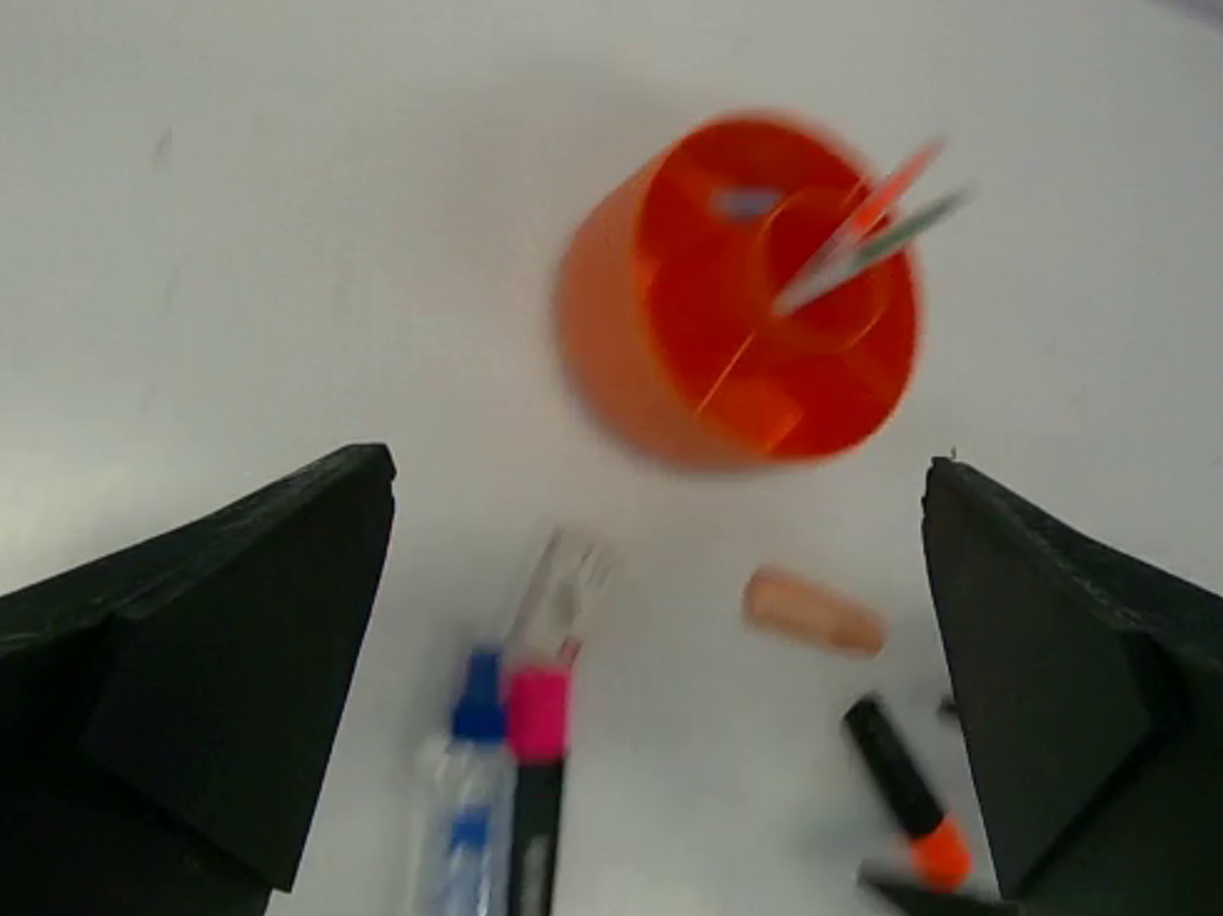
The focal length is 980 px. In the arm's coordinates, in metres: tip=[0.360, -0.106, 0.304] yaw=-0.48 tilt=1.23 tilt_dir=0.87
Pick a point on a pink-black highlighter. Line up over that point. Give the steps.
Pink-black highlighter: pixel (537, 690)
Going straight down, the gripper lands at: (295, 576)
Offset right in the picture ≈ 0.099 m
Offset up in the picture ≈ -0.042 m
Picture right, in the arm's axes = (cos(yaw), sin(yaw)) = (cos(-0.48), sin(-0.48)) = (0.887, -0.462)
Picture up, in the arm's axes = (-sin(yaw), cos(yaw)) = (0.462, 0.887)
Move = offset right · picture right + offset up · picture up = 0.099 · (0.887, -0.462) + (-0.042) · (0.462, 0.887) = (0.068, -0.083) m
Target = tip + move = (0.360, -0.106) + (0.068, -0.083) = (0.428, -0.189) m
Length of the move = √(0.068² + (-0.083)²) = 0.107 m
Lined up before moving (within 0.02 m)? 0.107 ≥ 0.02, so no
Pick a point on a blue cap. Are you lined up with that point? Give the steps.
Blue cap: pixel (477, 715)
Going straight down, the gripper lands at: (295, 576)
Offset right in the picture ≈ 0.071 m
Offset up in the picture ≈ -0.051 m
Picture right, in the arm's axes = (cos(yaw), sin(yaw)) = (cos(-0.48), sin(-0.48)) = (0.887, -0.462)
Picture up, in the arm's axes = (-sin(yaw), cos(yaw)) = (0.462, 0.887)
Move = offset right · picture right + offset up · picture up = 0.071 · (0.887, -0.462) + (-0.051) · (0.462, 0.887) = (0.039, -0.078) m
Target = tip + move = (0.360, -0.106) + (0.039, -0.078) = (0.399, -0.184) m
Length of the move = √(0.039² + (-0.078)²) = 0.087 m
Lined up (within 0.02 m)? 0.087 ≥ 0.02, so no
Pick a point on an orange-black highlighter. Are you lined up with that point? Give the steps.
Orange-black highlighter: pixel (944, 859)
Going straight down, the gripper lands at: (295, 576)
Offset right in the picture ≈ 0.327 m
Offset up in the picture ≈ -0.127 m
Picture right, in the arm's axes = (cos(yaw), sin(yaw)) = (cos(-0.48), sin(-0.48)) = (0.887, -0.462)
Picture up, in the arm's axes = (-sin(yaw), cos(yaw)) = (0.462, 0.887)
Move = offset right · picture right + offset up · picture up = 0.327 · (0.887, -0.462) + (-0.127) · (0.462, 0.887) = (0.231, -0.264) m
Target = tip + move = (0.360, -0.106) + (0.231, -0.264) = (0.591, -0.370) m
Length of the move = √(0.231² + (-0.264)²) = 0.351 m
Lined up (within 0.02 m)? 0.351 ≥ 0.02, so no
